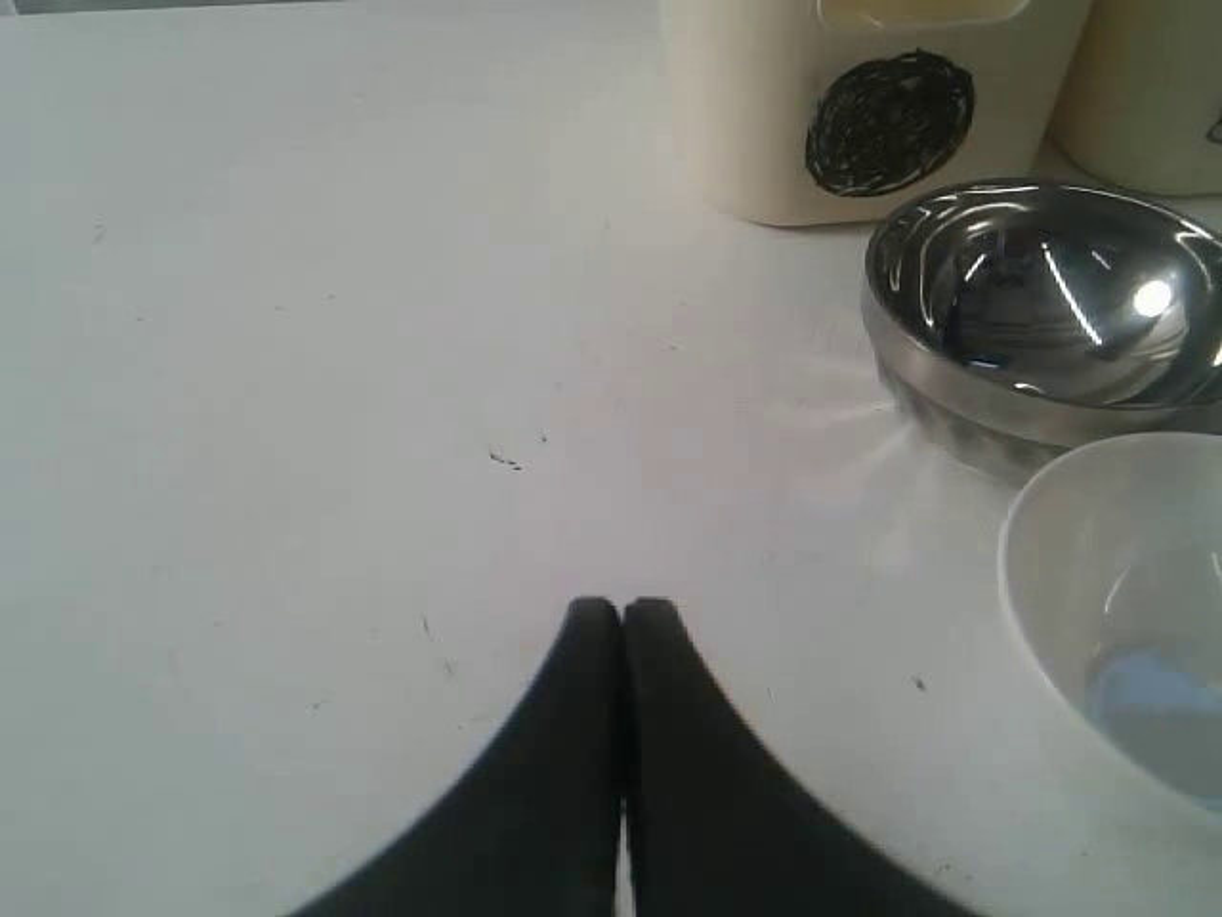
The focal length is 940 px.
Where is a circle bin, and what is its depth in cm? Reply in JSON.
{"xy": [860, 115], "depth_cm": 37.6}
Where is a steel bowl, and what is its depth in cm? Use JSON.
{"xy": [1041, 308], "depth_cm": 32.1}
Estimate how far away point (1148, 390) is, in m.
0.288
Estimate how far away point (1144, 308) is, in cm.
30.6
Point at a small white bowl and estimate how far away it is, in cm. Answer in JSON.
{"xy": [1127, 633], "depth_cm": 26.1}
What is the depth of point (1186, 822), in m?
0.221
